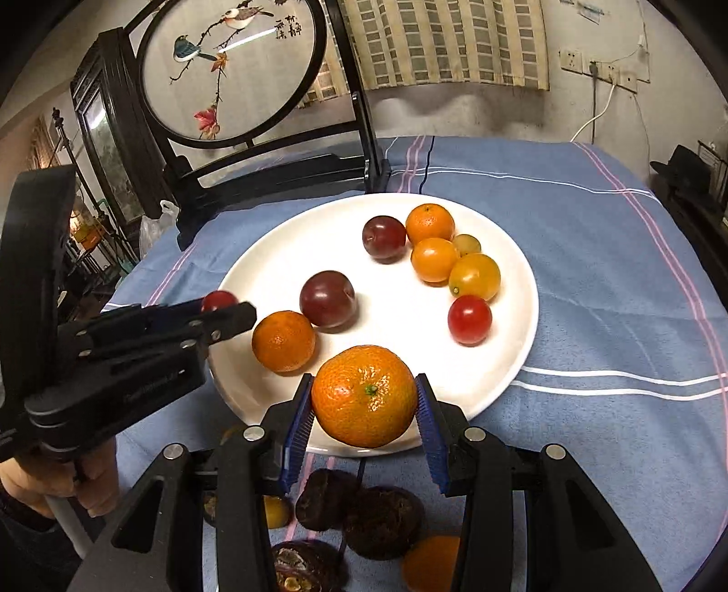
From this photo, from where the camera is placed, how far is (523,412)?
144mm

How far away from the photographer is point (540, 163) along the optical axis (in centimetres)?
34.2

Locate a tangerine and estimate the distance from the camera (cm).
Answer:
[364, 394], 9.7 cm

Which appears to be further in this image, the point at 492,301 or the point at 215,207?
the point at 215,207

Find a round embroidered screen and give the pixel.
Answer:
(228, 68)

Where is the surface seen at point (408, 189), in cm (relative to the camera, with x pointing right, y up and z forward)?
(5.7, 15.9, 34.5)

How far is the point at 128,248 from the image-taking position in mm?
1465

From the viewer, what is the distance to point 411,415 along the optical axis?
0.102m

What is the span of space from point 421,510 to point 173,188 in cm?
54.5

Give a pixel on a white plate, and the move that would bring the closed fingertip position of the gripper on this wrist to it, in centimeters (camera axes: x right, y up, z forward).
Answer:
(510,283), offset (10.6, 5.6, 5.9)

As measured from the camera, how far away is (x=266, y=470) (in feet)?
0.207

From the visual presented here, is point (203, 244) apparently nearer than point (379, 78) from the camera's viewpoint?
Yes

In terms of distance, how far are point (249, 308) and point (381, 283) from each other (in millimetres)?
116

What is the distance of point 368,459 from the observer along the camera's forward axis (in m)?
0.150

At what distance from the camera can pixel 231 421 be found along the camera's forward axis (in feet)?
0.592

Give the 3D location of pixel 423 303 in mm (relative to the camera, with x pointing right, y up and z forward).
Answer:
(44, 5, 213)

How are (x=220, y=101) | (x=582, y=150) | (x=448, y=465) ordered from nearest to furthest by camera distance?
(x=448, y=465) < (x=220, y=101) < (x=582, y=150)

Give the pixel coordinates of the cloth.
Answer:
(614, 296)

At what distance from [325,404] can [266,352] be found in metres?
0.088

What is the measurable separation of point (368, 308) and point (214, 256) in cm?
25.3

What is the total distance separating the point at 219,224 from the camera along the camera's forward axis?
0.399m
